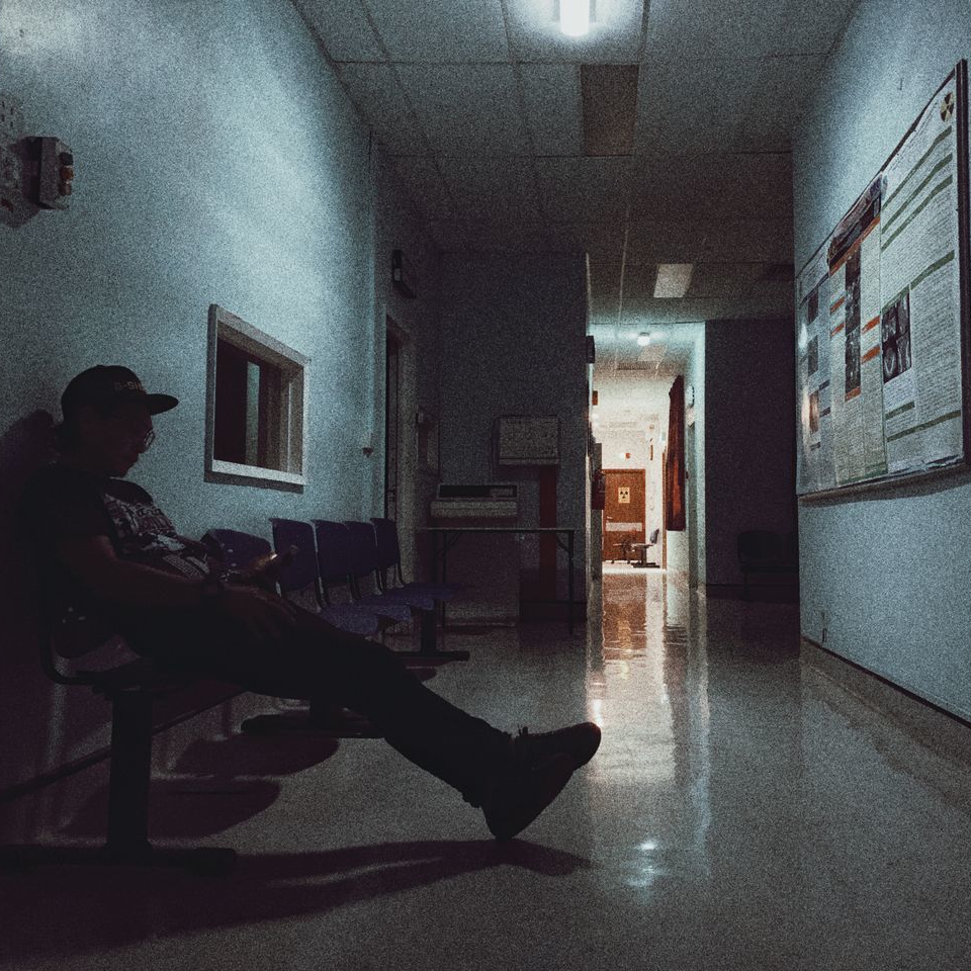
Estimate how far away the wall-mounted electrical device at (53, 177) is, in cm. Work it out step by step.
Edge pixels: (53, 136), (54, 209)
True span: about 17.4 cm
Span in pixels = sqrt((54 - 53)^2 + (209 - 136)^2) = 73 px
Focal length: about 820 px
Depth = focal length * true span / span in pixels = 820 * 17.4 / 73 = 195.5 cm
